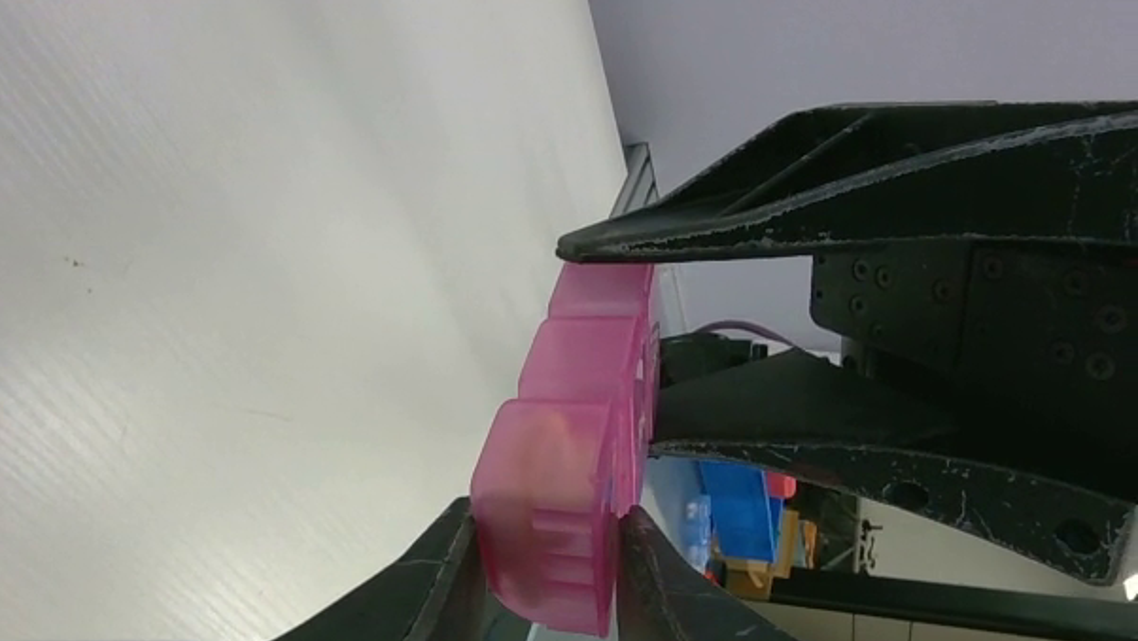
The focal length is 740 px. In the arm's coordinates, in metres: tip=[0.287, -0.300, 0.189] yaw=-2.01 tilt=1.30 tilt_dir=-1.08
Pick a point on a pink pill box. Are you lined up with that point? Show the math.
Pink pill box: pixel (556, 479)
Spot straight below the gripper: (43, 495)
Error right in the image ≈ -0.026 m (as if seen from straight overhead; perspective puts the point's pixel right of the landing spot)
Error up in the image ≈ 0.011 m
Image right, in the arm's axes = (cos(yaw), sin(yaw)) = (cos(-2.01), sin(-2.01)) = (-0.425, -0.905)
Image up, in the arm's axes = (-sin(yaw), cos(yaw)) = (0.905, -0.425)
Move = error right × image right + error up × image up = -0.026 × (-0.425, -0.905) + 0.011 × (0.905, -0.425) = (0.021, 0.019) m
New position = tip + move = (0.287, -0.300) + (0.021, 0.019) = (0.308, -0.281) m
Distance to move = √(0.021² + 0.019²) = 0.028 m
Lined up (within 0.02 m)? 0.028 ≥ 0.02, so no
